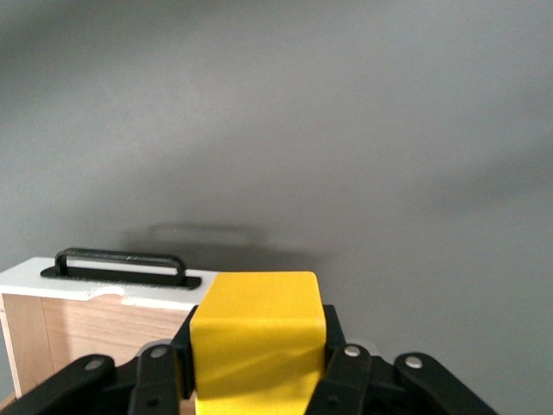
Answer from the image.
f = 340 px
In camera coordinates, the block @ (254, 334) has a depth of 11.0 centimetres.
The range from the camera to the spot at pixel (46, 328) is 48.2 centimetres.
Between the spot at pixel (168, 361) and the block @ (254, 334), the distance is 3.1 centimetres.
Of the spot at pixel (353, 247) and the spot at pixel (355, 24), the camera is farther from the spot at pixel (353, 247).
